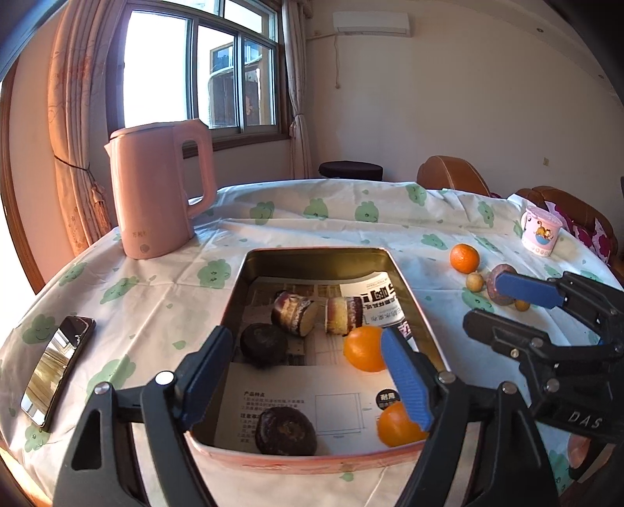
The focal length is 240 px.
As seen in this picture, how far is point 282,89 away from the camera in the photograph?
183.2 centimetres

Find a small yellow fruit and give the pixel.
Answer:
(522,305)

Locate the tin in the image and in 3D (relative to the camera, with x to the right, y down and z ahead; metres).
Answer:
(401, 280), at (0.085, 0.012, 0.199)

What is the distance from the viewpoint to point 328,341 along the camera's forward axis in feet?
0.64

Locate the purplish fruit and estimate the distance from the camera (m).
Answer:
(497, 273), 0.208 m

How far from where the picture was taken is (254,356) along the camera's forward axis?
0.16 metres

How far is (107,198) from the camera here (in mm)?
640

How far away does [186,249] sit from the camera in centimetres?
34.9

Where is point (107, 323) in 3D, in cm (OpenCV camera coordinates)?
(-23.2, 6.6, 20.2)

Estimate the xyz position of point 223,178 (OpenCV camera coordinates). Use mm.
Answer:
(-536, -580, 1430)

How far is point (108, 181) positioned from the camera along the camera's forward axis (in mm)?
685

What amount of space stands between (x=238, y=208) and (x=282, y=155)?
1.92 m

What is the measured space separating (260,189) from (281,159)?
185.9cm

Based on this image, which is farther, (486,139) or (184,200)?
(486,139)

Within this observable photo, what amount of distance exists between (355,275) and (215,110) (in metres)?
1.68

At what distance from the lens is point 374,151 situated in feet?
7.28

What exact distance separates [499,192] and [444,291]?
2.66 metres

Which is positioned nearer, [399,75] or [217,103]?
[217,103]

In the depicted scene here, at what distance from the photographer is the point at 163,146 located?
0.907ft

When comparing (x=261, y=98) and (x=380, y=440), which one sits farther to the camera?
(x=261, y=98)
